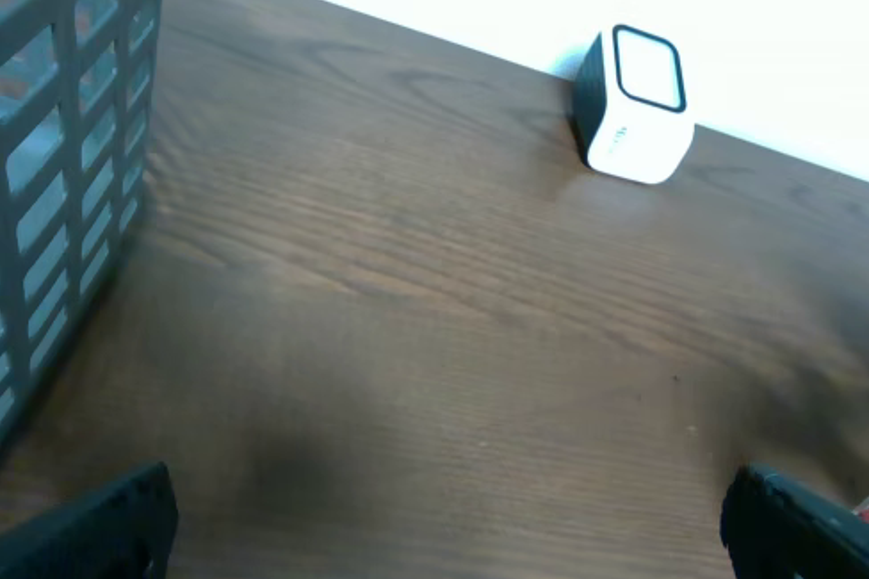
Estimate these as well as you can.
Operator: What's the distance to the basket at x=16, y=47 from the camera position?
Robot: Approximately 120 millimeters
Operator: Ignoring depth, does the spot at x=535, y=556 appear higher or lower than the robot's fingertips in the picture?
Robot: Lower
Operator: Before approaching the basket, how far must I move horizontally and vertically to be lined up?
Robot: 89 millimeters left / 65 millimeters up
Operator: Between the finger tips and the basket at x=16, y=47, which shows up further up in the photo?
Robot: The basket at x=16, y=47
